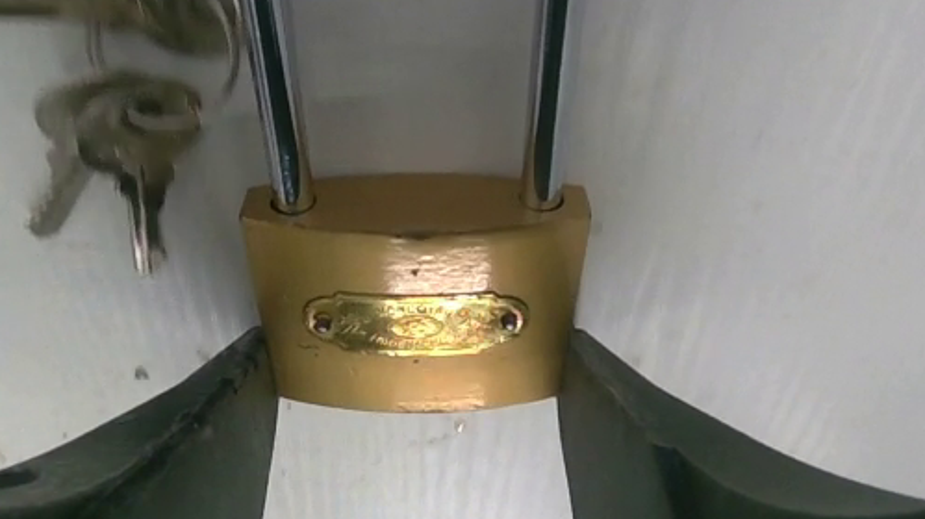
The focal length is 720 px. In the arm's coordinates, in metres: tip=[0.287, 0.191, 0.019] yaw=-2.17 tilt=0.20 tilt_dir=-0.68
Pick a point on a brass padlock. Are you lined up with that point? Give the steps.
Brass padlock: at (418, 291)
Where the gripper would land: (420, 344)
Error right in the picture ≈ -0.001 m
Error up in the picture ≈ 0.028 m
Picture right, in the arm's axes = (cos(yaw), sin(yaw)) = (cos(-2.17), sin(-2.17)) = (-0.564, -0.826)
Picture up, in the arm's axes = (-sin(yaw), cos(yaw)) = (0.826, -0.564)
Move = error right × picture right + error up × picture up = -0.001 × (-0.564, -0.826) + 0.028 × (0.826, -0.564) = (0.024, -0.015) m
New position = tip + move = (0.287, 0.191) + (0.024, -0.015) = (0.311, 0.176) m
Distance to move = √(0.024² + (-0.015)²) = 0.028 m
Lined up (within 0.02 m)? 0.028 ≥ 0.02, so no
